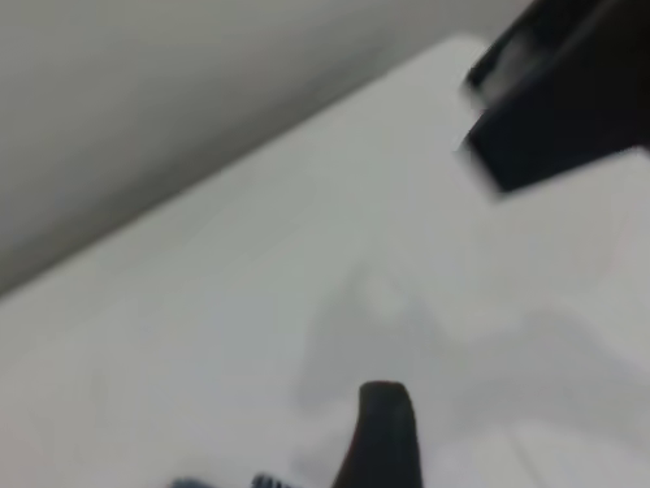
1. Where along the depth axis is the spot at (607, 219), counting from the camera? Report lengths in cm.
about 66.2 centimetres
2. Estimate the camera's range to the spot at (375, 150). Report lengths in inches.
about 26.8 inches
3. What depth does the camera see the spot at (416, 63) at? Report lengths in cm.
about 76.9 centimetres
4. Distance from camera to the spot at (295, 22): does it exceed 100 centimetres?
no
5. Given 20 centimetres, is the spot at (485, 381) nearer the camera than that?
no
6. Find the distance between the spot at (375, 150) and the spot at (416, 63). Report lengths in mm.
about 137 millimetres
